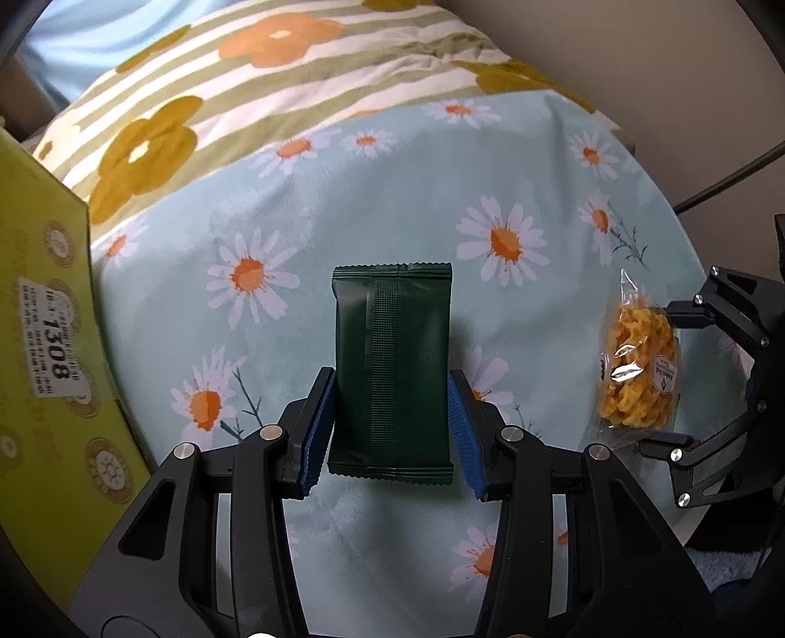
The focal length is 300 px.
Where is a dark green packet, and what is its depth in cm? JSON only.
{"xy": [392, 378], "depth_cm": 11.4}
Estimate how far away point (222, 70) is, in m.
0.42
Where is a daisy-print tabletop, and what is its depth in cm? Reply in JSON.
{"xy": [343, 210], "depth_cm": 16.6}
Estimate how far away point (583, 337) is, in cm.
16.4
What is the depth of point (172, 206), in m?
0.16
